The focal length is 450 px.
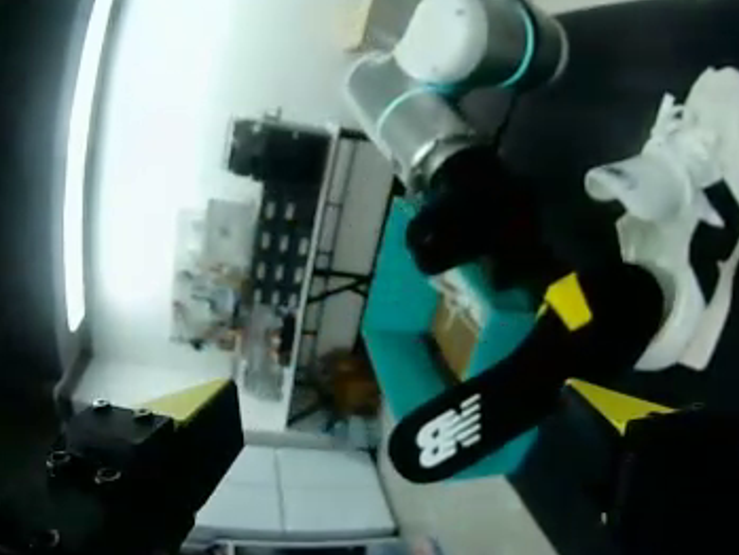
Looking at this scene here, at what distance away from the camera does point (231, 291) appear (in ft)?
11.424

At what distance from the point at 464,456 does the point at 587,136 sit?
17.81 inches

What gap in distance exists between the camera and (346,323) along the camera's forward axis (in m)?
3.797

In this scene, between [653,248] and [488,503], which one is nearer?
[653,248]

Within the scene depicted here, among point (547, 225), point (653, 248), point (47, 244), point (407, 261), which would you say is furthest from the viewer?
point (47, 244)

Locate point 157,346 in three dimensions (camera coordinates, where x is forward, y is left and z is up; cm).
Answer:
(360.3, 185.8, -64.5)

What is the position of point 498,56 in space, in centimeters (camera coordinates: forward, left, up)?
(39.2, -12.7, 21.9)

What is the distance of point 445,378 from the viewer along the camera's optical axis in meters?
0.808

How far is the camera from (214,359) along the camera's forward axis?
3730 mm

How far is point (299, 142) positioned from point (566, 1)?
5.847 ft

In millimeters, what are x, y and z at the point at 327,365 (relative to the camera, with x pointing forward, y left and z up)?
(3673, 355, -735)

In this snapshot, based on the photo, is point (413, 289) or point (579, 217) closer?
point (579, 217)

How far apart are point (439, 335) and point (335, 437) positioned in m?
2.776

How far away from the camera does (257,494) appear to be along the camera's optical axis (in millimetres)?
2850

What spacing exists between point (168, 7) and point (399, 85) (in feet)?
9.815

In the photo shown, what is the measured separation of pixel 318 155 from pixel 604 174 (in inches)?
103.29

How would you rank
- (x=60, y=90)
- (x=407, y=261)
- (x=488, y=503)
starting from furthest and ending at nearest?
(x=60, y=90) → (x=488, y=503) → (x=407, y=261)

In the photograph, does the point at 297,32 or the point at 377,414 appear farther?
the point at 377,414

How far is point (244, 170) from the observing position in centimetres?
272.5

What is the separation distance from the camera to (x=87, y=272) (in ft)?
10.569

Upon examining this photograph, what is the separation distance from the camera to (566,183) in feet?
1.867

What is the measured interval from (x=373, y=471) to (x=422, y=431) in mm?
3323

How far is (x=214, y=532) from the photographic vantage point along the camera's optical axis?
2.508 m
